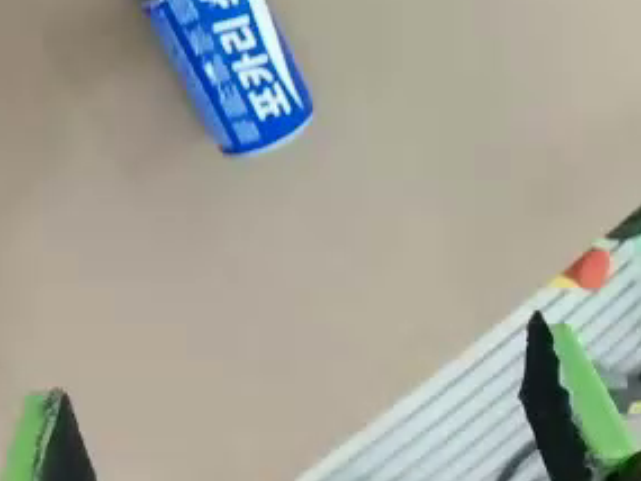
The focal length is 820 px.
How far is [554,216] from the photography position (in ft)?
1.765

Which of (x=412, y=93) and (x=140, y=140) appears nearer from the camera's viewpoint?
(x=140, y=140)

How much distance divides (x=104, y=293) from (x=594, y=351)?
59.9 centimetres

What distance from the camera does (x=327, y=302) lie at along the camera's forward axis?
47.2 cm

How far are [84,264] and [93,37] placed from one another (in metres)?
0.113

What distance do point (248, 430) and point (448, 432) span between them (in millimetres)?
346

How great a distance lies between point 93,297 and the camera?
15.88 inches

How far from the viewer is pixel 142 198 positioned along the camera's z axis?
0.397m

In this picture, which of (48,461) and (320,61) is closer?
(48,461)

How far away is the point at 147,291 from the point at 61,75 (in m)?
0.122

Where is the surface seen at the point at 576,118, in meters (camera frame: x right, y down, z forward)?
(0.170, -0.078, 0.516)

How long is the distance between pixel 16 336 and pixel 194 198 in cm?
11.5

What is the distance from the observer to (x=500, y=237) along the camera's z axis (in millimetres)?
518

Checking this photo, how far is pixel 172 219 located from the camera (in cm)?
40.9

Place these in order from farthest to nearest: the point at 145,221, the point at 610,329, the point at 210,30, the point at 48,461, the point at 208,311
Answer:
the point at 610,329
the point at 208,311
the point at 145,221
the point at 210,30
the point at 48,461

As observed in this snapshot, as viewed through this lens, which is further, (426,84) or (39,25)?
(426,84)

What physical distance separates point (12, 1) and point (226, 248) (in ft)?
0.554

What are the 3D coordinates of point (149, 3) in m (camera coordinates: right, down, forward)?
(-0.073, -0.101, 0.333)

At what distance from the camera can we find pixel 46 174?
37.0 centimetres

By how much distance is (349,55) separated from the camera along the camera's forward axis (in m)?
0.422

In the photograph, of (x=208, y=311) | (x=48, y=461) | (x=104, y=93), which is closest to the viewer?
(x=48, y=461)

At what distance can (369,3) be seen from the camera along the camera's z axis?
41.7 centimetres

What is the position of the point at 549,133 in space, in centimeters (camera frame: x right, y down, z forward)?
(14.8, -6.7, 50.9)
